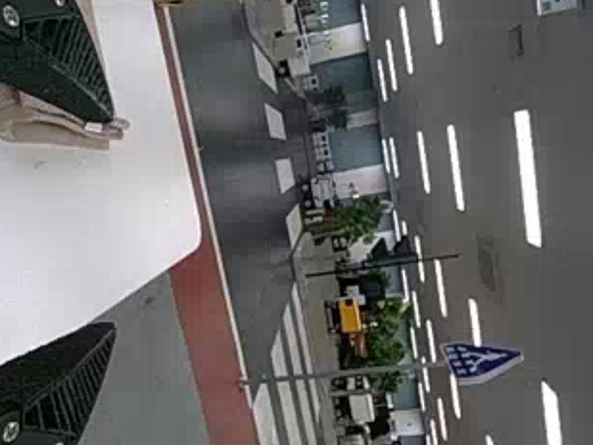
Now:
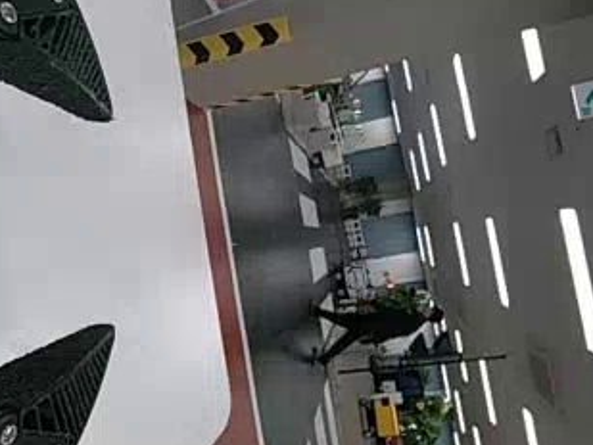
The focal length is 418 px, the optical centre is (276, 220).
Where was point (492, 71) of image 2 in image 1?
out of view
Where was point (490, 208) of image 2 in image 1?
[452, 115]
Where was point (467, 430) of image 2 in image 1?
[421, 324]
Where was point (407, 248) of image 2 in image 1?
[373, 160]
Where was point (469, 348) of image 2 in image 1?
[426, 249]
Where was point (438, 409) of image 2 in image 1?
[397, 308]
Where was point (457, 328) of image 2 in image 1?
[417, 234]
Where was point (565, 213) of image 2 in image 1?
[519, 115]
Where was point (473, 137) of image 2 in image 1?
[440, 41]
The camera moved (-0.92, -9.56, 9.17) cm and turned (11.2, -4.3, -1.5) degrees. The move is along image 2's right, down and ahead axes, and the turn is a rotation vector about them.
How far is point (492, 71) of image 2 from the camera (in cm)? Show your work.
Same point in image 1: out of view, so can't triangulate
Depth by eye: about 481.4 cm
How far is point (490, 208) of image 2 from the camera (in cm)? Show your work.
Same point in image 1: (452, 115)
Lens distortion: small
Without the rotation = (452, 115) rotated by (-11.2, 4.3, 1.5) degrees = (486, 202)
Shift in y = 202 - 208 = -6 px, too small to triangulate
Depth by eye: about 589.5 cm
